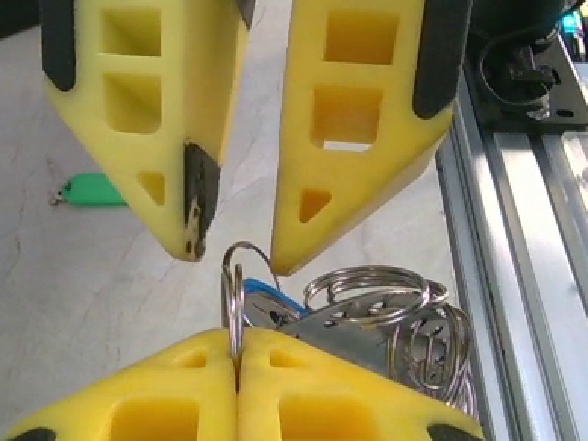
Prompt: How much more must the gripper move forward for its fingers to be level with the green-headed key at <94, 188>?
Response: Approx. 9.1 in

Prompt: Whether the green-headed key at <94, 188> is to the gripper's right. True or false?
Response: False

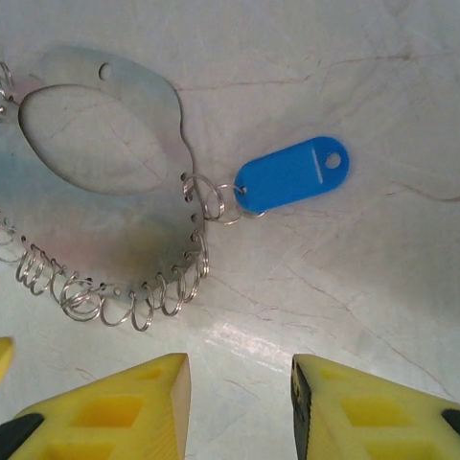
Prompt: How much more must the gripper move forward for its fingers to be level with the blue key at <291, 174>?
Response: Approx. 3.0 in

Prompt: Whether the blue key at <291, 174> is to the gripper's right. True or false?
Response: True

